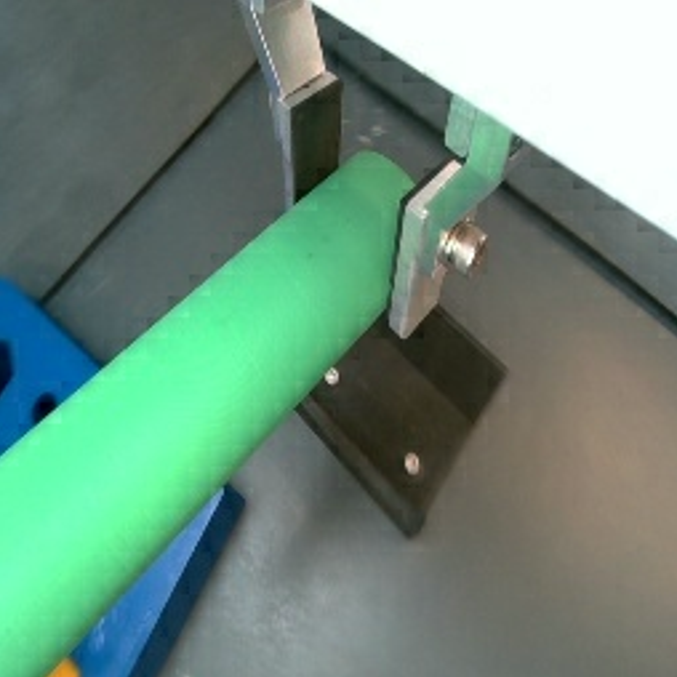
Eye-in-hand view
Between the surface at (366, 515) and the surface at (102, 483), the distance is 219 mm.
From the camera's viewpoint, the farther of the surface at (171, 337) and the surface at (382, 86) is the surface at (382, 86).
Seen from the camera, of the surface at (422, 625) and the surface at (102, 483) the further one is the surface at (422, 625).
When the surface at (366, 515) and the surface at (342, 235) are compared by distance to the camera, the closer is the surface at (342, 235).
